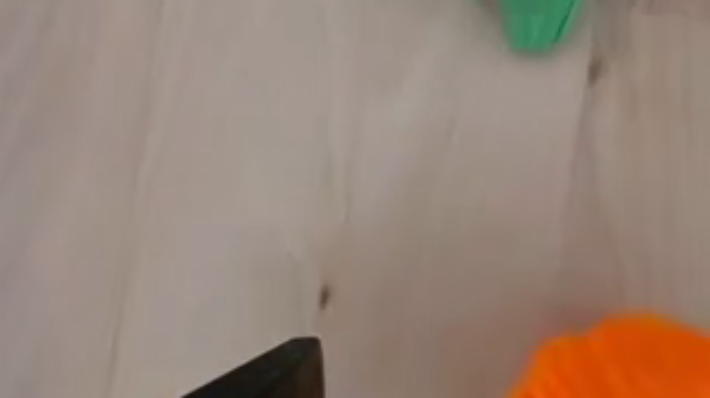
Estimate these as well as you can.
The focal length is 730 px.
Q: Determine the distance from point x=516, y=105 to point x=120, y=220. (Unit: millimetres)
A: around 82 mm
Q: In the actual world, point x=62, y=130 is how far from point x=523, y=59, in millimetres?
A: around 94 mm
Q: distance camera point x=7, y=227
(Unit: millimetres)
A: around 159 mm
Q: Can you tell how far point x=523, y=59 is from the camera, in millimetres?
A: around 144 mm
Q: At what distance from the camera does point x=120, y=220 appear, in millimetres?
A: around 155 mm
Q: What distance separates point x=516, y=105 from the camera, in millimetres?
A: around 144 mm
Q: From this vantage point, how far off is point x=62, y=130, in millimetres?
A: around 159 mm
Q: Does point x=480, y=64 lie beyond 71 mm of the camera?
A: yes
